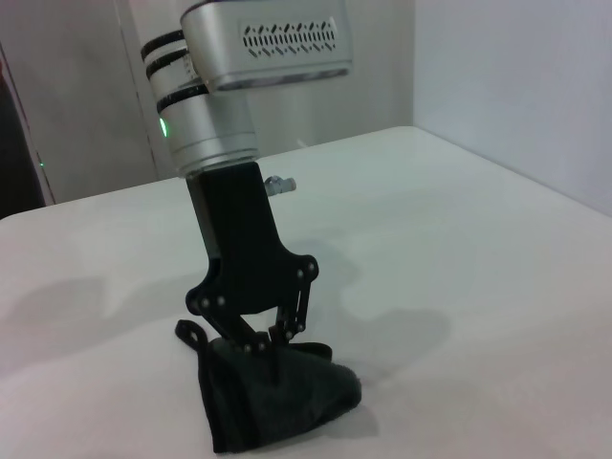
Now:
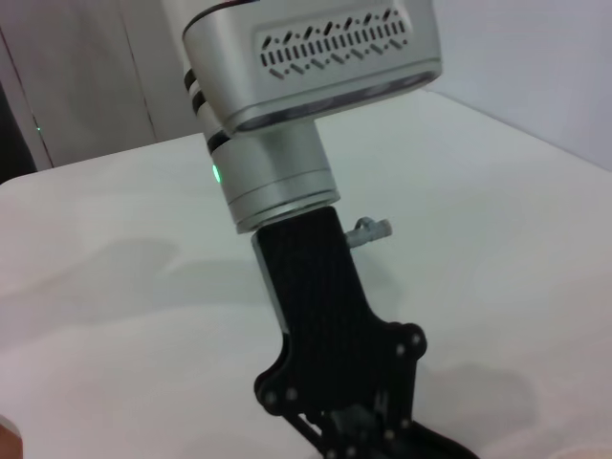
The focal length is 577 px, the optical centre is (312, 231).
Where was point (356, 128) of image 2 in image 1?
[356, 168]
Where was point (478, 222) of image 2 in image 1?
[478, 263]
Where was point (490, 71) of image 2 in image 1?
[488, 114]
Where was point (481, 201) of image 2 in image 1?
[480, 241]
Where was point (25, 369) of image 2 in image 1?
[14, 407]
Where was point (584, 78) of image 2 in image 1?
[582, 122]
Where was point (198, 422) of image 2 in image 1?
out of view
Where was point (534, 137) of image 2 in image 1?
[532, 179]
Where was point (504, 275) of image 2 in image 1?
[504, 317]
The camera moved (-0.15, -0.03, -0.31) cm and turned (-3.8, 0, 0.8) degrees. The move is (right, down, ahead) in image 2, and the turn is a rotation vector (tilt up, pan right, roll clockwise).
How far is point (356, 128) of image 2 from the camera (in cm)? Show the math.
Same point in image 1: (356, 168)
Lens distortion: small
With the camera's turn undone = (356, 168) rotated by (3.8, 0, -0.8) degrees = (355, 128)
Disparity in x = 355 - 356 = -1 px, too small to triangulate
Depth by eye ≈ 74.5 cm
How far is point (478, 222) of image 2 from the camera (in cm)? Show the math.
Same point in image 1: (478, 263)
Lens distortion: small
With the camera's turn undone = (478, 263) rotated by (3.8, 0, -0.8) degrees = (478, 222)
Disparity in x = 478 - 478 = 0 px, too small to triangulate
Depth by eye ≈ 53.9 cm
